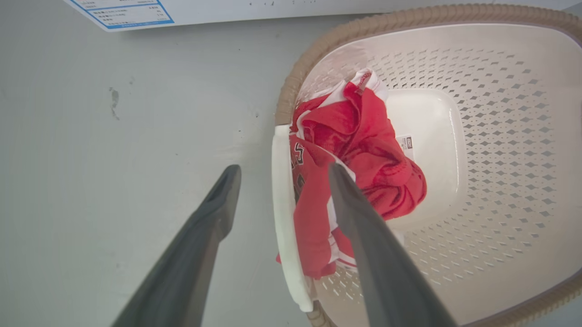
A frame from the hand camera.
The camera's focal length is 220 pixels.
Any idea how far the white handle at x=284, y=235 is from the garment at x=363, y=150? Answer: 0.121 meters
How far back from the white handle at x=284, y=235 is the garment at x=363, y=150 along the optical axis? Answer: 0.074 meters
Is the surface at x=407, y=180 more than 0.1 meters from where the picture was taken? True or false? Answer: true
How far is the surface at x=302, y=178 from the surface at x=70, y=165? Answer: 0.320 meters
